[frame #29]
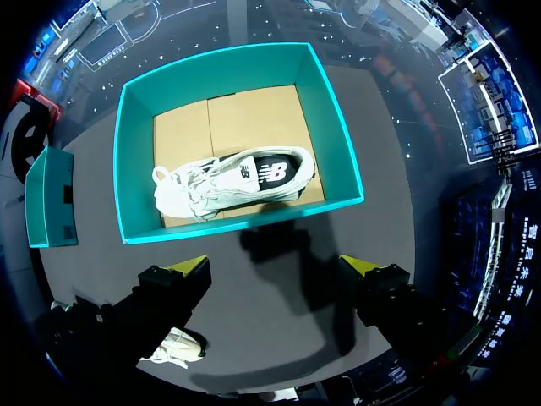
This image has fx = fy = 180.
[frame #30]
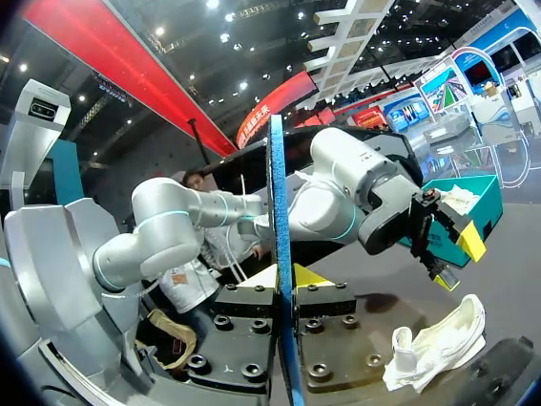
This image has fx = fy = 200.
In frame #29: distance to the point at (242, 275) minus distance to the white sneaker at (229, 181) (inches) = 3.5
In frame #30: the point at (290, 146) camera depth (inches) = 105.5
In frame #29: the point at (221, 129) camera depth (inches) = 13.9
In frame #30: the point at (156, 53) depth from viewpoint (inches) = 133.7
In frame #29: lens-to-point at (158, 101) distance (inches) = 11.6
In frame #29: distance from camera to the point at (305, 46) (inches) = 9.8
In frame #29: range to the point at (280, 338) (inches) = 13.3
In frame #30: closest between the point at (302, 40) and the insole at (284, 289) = insole at (284, 289)
